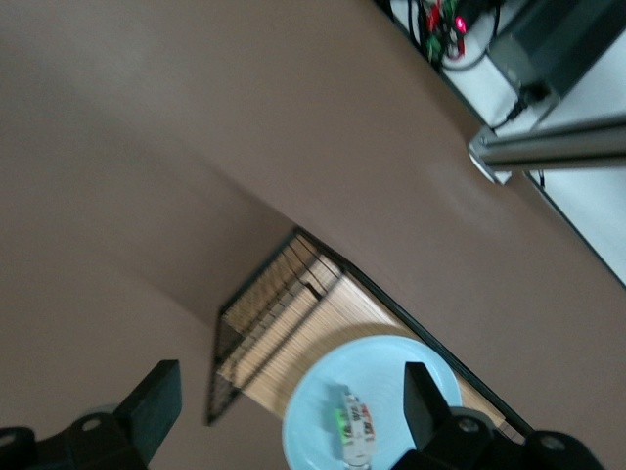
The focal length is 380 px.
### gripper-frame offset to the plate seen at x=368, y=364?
Shift 6.2 cm right, 8.0 cm down and 20.5 cm forward.

